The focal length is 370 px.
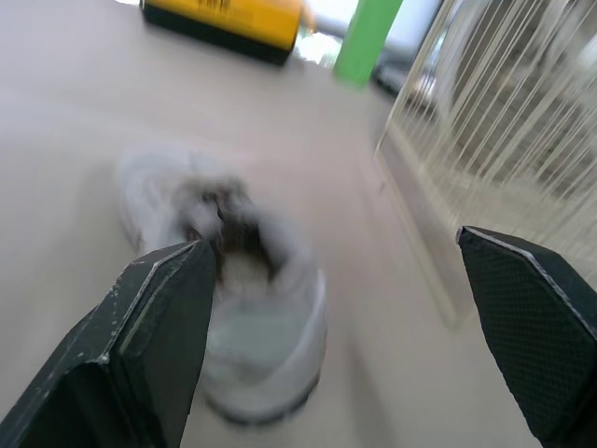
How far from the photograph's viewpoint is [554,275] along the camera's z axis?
68 millimetres

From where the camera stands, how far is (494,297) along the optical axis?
84 millimetres

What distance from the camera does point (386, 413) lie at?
0.14 m

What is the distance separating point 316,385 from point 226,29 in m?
0.42

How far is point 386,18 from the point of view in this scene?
0.46 metres

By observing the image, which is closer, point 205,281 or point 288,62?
point 205,281

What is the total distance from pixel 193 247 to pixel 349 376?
95 millimetres

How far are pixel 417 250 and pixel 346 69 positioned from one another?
1.160 feet

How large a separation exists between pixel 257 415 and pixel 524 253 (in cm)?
9.3

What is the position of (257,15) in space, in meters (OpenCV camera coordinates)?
(-0.051, -0.230, 0.420)

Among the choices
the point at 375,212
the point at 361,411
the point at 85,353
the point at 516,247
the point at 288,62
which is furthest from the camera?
the point at 288,62

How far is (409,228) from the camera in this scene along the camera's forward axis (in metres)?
0.27

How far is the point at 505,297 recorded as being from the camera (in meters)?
0.08

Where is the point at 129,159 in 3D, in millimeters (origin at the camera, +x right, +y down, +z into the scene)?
(-90, -31, 193)

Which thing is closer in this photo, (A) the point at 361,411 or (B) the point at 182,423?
(B) the point at 182,423

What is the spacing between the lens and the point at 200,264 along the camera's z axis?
87 mm

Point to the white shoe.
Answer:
[234,309]

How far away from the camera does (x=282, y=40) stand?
441 mm
